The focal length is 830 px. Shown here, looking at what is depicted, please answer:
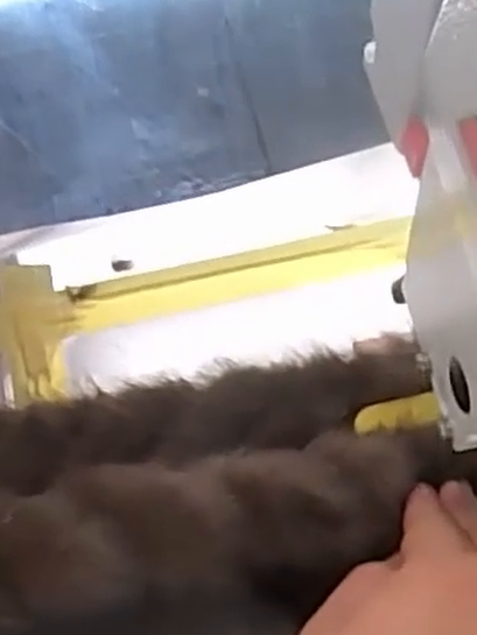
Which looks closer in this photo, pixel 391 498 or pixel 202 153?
pixel 391 498

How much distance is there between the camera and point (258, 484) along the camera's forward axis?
0.30 m

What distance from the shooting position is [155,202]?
0.41m

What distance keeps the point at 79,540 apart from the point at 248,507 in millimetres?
60

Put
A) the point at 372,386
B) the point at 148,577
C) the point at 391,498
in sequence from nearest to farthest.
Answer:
1. the point at 148,577
2. the point at 391,498
3. the point at 372,386

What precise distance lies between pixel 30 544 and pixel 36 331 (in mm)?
124

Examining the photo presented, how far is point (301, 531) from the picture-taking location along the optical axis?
293mm

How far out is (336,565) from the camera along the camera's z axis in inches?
11.56

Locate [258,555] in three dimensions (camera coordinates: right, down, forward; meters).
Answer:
(0.007, 0.085, 0.290)

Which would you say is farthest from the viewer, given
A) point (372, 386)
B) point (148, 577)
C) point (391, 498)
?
point (372, 386)

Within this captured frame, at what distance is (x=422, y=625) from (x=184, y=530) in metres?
0.09

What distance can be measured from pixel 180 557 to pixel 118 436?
3.17 inches

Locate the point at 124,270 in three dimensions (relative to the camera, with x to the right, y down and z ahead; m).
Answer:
(-0.054, -0.021, 0.397)

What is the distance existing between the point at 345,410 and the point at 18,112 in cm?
23.3

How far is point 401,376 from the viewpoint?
1.170ft

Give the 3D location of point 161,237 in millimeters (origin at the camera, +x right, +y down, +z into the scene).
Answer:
(-37, -38, 405)

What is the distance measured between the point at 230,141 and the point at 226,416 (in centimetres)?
15.4

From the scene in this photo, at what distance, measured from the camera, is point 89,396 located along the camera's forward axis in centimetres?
36.2

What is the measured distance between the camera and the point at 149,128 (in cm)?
43.6

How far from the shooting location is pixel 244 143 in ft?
1.42

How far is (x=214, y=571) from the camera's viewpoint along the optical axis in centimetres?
28.7

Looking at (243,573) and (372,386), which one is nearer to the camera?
(243,573)

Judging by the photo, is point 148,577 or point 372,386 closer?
point 148,577
